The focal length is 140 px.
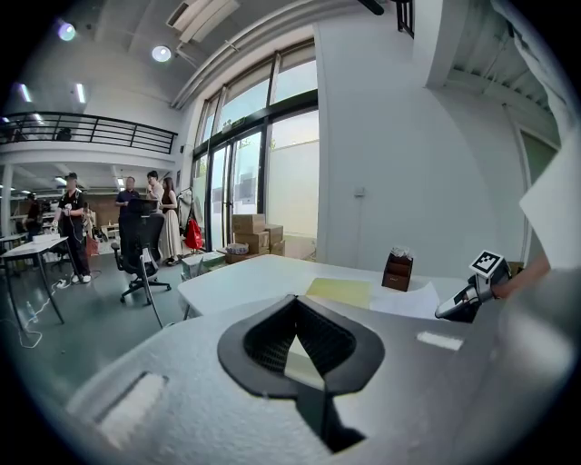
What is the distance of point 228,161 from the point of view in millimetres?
2223

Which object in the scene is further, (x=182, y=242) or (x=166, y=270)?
(x=182, y=242)

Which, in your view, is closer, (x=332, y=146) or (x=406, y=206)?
(x=406, y=206)

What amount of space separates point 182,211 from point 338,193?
2.781m

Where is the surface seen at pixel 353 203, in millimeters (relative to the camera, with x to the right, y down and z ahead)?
(533, -230, 1129)

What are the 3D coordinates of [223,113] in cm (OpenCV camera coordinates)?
(-157.2, -266.7, 238.8)

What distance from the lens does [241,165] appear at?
213.7 cm

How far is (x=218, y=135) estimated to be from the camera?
228.4 centimetres

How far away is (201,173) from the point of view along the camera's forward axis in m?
2.799

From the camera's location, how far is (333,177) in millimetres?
1188

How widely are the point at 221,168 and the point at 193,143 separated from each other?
1720mm

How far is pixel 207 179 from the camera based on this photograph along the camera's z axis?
8.320 ft

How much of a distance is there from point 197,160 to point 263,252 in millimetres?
3373

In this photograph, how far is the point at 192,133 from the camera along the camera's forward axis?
2736mm

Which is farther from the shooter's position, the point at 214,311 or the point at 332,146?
the point at 332,146

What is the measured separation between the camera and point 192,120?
2595 mm

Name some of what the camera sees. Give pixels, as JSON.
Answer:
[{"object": "paper", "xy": [409, 299]}]

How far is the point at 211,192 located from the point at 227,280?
273.8 centimetres
